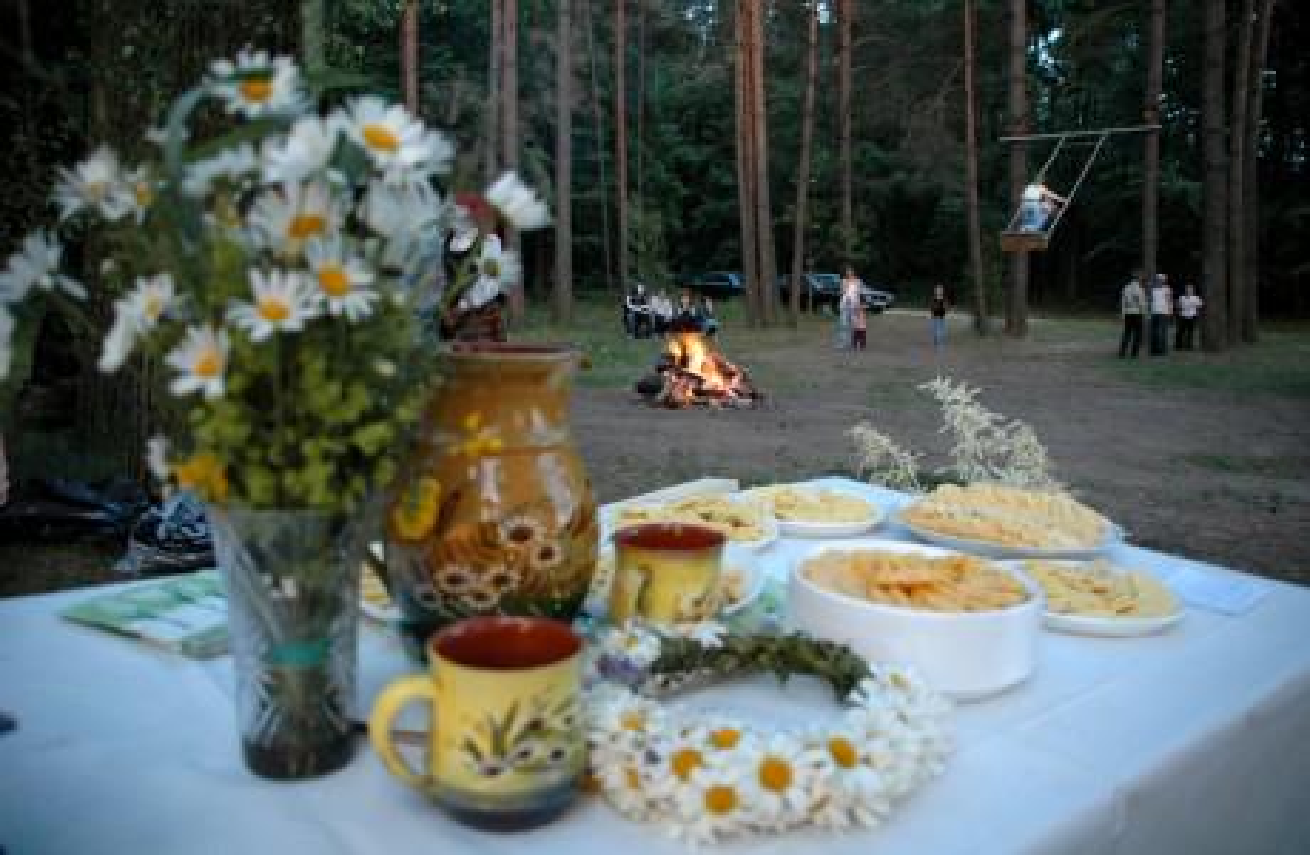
**Question:** Could you estimate how far the white bowl near 924,631 is from the camera?
**Answer:** Approx. 109.6cm

**Question:** Which has more distance from the camera: the painted clay jug or the daisy flower wreath?
**Answer:** The painted clay jug

**Question:** Tell me how far into the scene the yellow ceramic mug near 494,722 sits, measured from the camera.
**Answer:** Approx. 86.8cm

**Question:** Tell me the distance from the camera to the glass vase.
**Answer:** Approx. 91.1cm

**Question:** Where along the depth axis is pixel 428,525, counting from the camera?
**Answer:** Approx. 101.5cm

